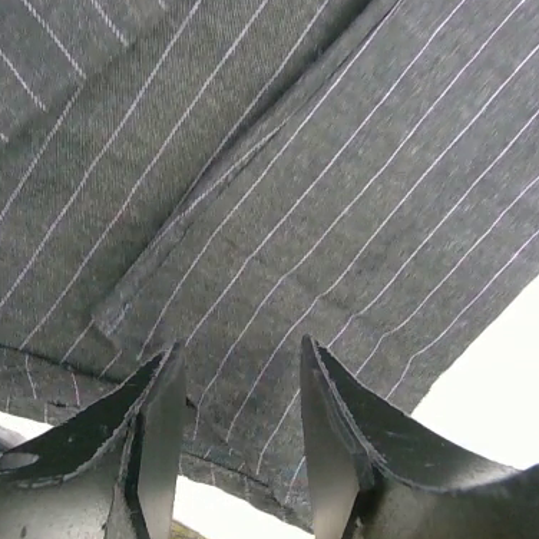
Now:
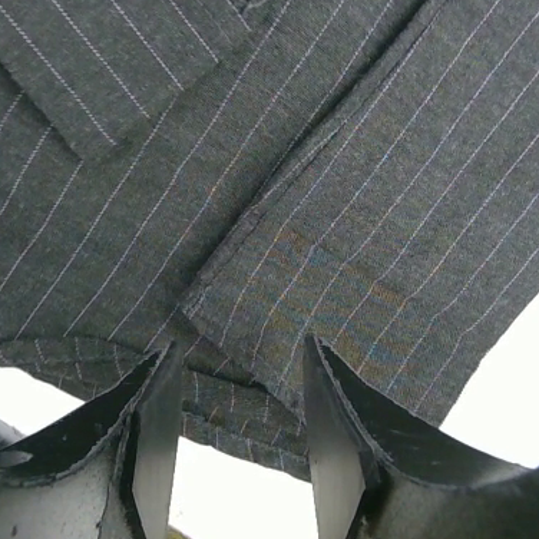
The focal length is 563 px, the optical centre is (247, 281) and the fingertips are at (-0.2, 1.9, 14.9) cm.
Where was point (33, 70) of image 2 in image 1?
out of view
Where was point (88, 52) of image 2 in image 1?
out of view
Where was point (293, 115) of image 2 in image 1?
[226, 107]
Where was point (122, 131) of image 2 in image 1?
[15, 125]
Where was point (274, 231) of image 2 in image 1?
[203, 240]
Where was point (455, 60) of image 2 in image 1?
[421, 52]
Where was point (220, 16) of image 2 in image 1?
out of view
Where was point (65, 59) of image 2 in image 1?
out of view
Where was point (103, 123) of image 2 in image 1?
out of view
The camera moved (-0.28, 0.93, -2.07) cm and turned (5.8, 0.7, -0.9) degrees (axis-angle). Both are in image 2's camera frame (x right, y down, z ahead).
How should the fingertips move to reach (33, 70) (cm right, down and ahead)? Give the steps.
In image 1: out of view, so can't triangulate
Estimated depth ≈ 13.4 cm
Right of the camera = (x − centre x) × depth / focal length = (33 − 247) × 13.4 / 563 = -5.1 cm
Down from the camera = (y − centre y) × depth / focal length = (70 − 281) × 13.4 / 563 = -5.0 cm
From the fingertips = (right, down, depth) − fingertips = (-5.1, -5.0, 13.4) − (-0.2, 1.9, 14.9) = (-4.9, -6.9, -1.5) cm
Is that point where the fingertips would close? no
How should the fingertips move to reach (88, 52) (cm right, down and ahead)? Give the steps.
In image 1: out of view, so can't triangulate
Estimated depth ≈ 13.3 cm
Right of the camera = (x − centre x) × depth / focal length = (88 − 247) × 13.3 / 563 = -3.8 cm
Down from the camera = (y − centre y) × depth / focal length = (52 − 281) × 13.3 / 563 = -5.4 cm
From the fingertips = (right, down, depth) − fingertips = (-3.8, -5.4, 13.3) − (-0.2, 1.9, 14.9) = (-3.6, -7.3, -1.6) cm
Is that point where the fingertips would close? no
